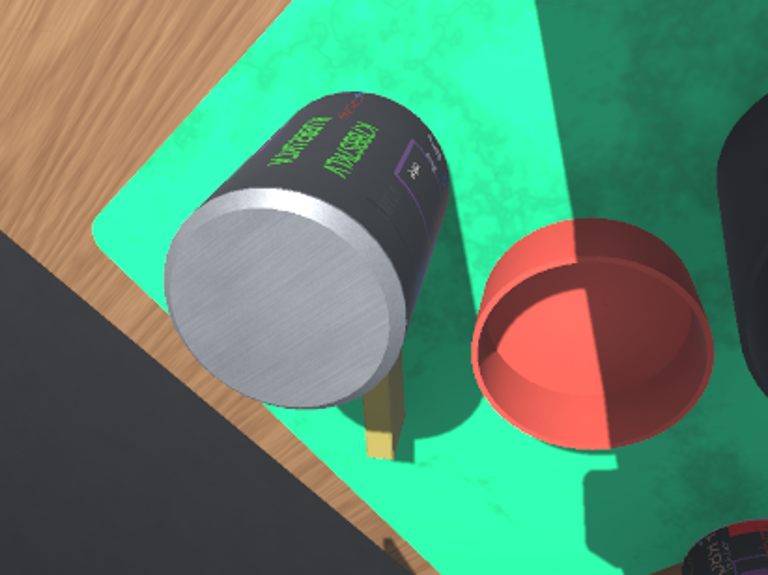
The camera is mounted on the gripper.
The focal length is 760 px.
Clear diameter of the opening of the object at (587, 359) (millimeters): 81
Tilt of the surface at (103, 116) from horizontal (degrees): 0
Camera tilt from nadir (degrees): 30
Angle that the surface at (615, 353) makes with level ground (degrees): 0
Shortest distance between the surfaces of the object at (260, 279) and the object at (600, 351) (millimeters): 28
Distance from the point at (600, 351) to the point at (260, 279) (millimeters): 170
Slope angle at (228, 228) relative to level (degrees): 0
